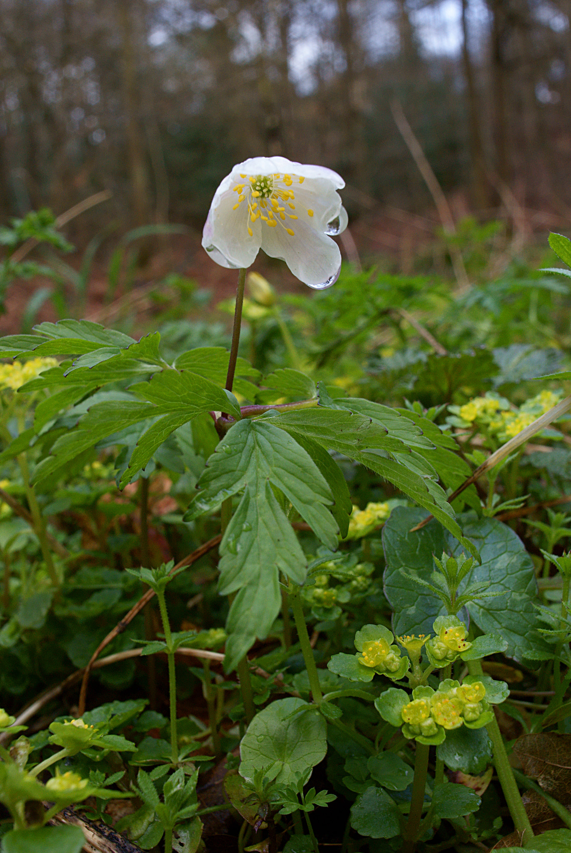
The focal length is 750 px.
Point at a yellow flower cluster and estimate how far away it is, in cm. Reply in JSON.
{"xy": [504, 413], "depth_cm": 19.3}
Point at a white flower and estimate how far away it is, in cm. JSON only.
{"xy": [279, 218], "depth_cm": 16.0}
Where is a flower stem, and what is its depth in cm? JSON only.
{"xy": [506, 773], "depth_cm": 13.2}
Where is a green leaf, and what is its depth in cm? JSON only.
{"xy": [261, 521], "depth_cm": 12.6}
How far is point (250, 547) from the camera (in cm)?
12.3
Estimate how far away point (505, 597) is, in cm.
14.7
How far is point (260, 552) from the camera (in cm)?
12.2
